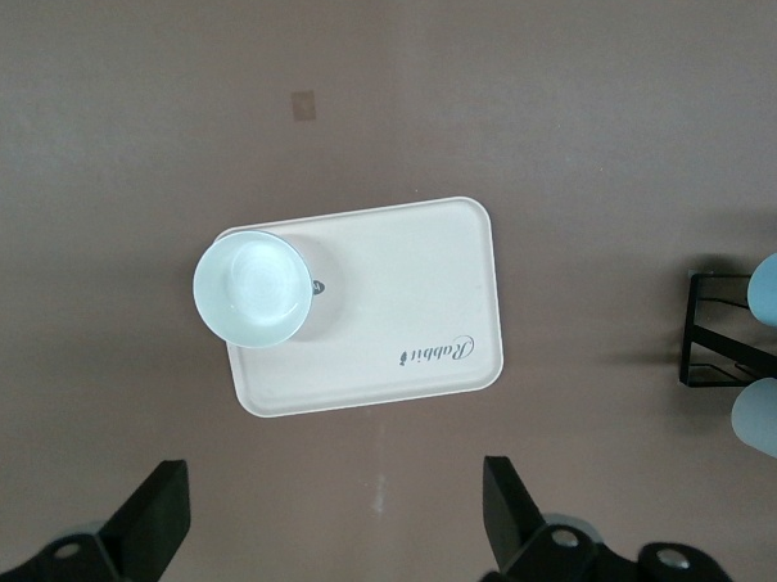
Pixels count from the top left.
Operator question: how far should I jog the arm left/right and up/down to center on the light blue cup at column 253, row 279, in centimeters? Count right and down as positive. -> -11.6, -2.9
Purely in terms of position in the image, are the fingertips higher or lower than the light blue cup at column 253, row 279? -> lower
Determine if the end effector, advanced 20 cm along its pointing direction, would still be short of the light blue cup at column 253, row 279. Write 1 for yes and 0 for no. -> 1
